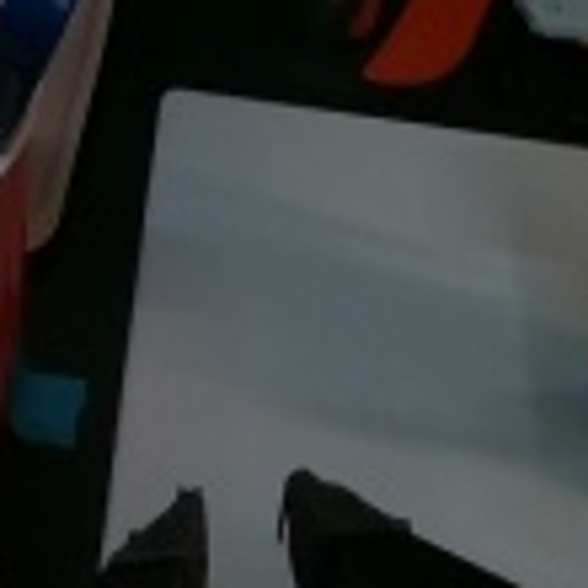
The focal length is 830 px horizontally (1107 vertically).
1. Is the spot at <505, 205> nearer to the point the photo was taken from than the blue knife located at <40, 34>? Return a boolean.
False
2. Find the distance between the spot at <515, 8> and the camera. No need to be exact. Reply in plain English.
The depth of the spot at <515, 8> is 489 millimeters.
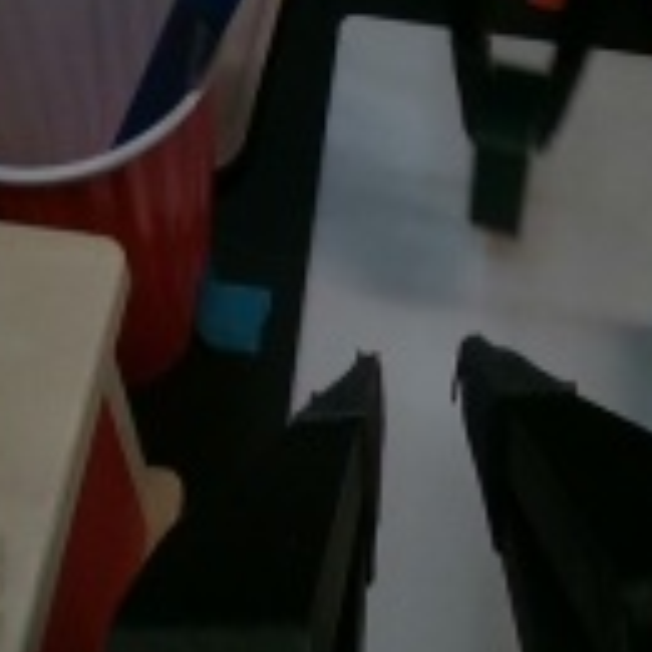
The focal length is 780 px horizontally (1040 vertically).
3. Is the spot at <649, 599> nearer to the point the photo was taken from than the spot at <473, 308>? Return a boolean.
True
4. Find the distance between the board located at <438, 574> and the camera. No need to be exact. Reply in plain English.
The depth of the board located at <438, 574> is 276 millimeters.
